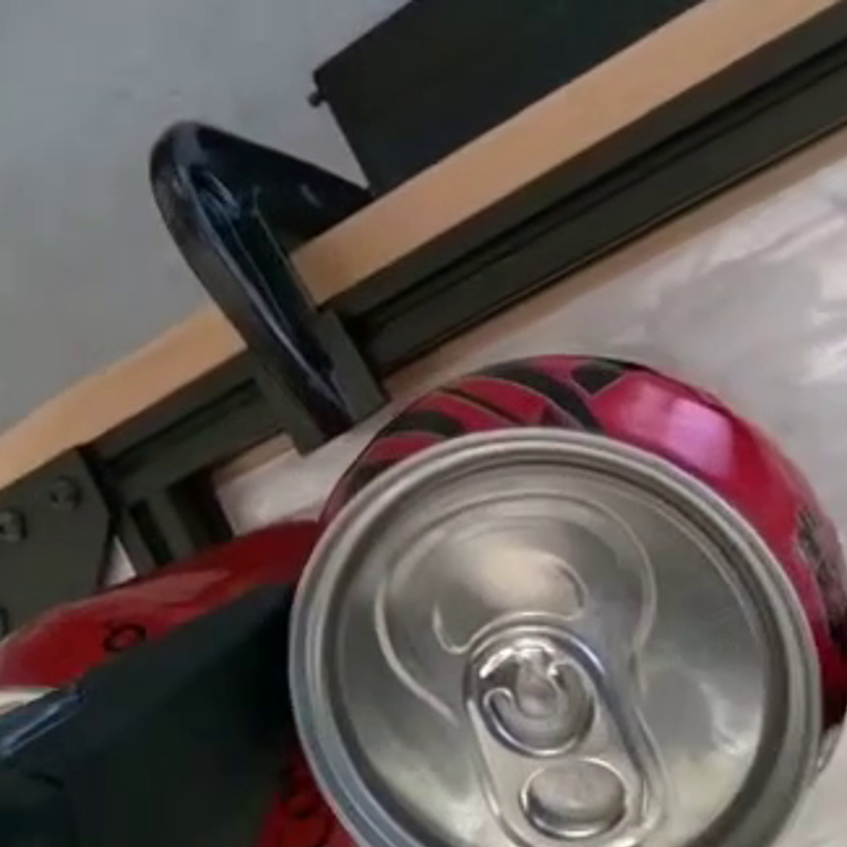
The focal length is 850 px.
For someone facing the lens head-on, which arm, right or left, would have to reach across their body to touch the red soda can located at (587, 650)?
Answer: Right.
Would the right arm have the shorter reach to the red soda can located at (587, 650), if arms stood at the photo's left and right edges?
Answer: Yes.
